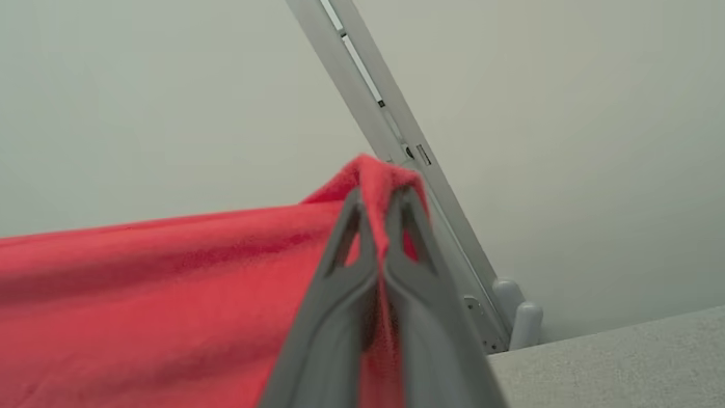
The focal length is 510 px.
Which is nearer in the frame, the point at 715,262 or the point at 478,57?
the point at 478,57

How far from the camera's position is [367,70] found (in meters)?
0.679

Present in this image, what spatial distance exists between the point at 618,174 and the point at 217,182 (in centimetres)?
58.6

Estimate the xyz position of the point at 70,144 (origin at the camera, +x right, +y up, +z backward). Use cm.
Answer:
(-48.6, 9.8, -84.3)

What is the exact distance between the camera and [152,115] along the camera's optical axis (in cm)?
77.9

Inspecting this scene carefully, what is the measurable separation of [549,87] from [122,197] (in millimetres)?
705

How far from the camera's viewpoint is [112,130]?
810mm

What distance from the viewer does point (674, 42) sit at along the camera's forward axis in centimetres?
57.5

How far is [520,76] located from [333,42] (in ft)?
0.807

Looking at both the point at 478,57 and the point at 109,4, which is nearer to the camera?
the point at 478,57

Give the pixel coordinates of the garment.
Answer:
(63, 348)

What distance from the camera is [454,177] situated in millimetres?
733

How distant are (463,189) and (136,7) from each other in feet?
1.738

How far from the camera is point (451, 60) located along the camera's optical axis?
0.647 metres

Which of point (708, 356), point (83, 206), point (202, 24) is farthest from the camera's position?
point (83, 206)

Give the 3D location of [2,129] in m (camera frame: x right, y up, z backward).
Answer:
(-0.616, 0.127, -0.859)

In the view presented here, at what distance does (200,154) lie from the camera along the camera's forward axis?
2.610ft

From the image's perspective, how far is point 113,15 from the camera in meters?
0.706
